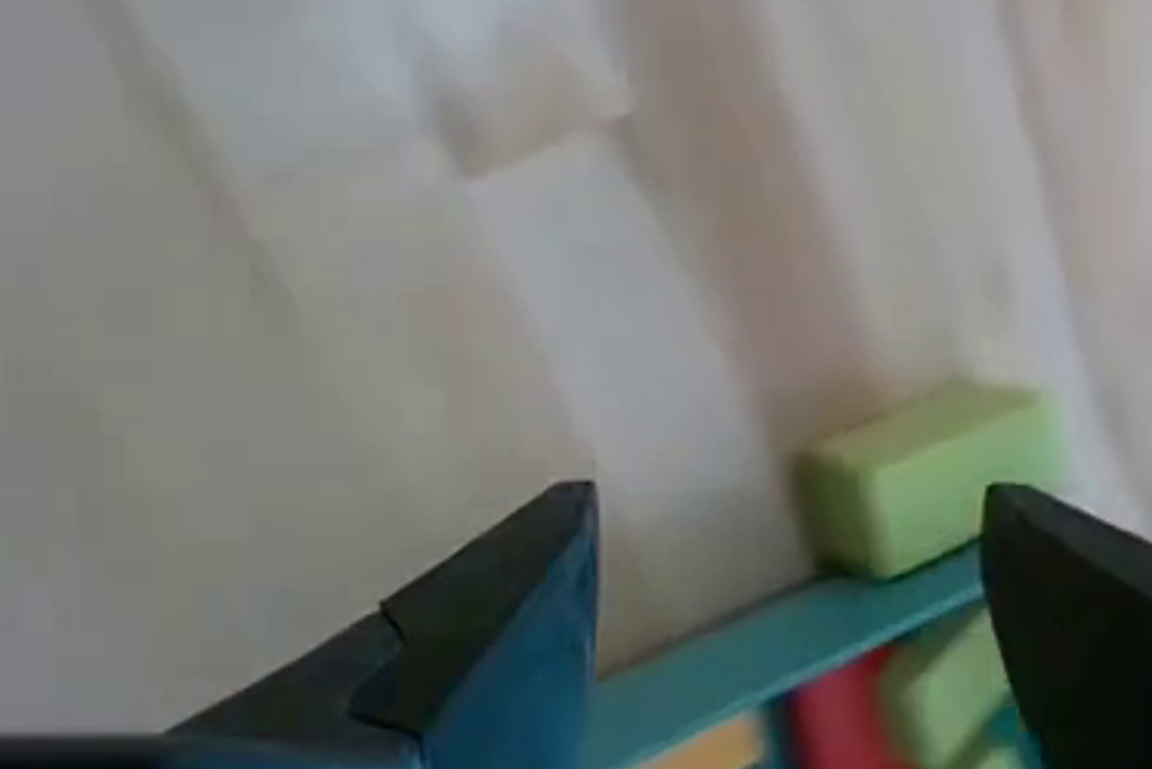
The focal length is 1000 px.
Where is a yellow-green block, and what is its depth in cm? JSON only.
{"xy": [897, 477], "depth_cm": 24.7}
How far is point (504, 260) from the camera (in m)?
0.223
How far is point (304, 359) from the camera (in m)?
0.207
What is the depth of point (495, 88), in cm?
21.6
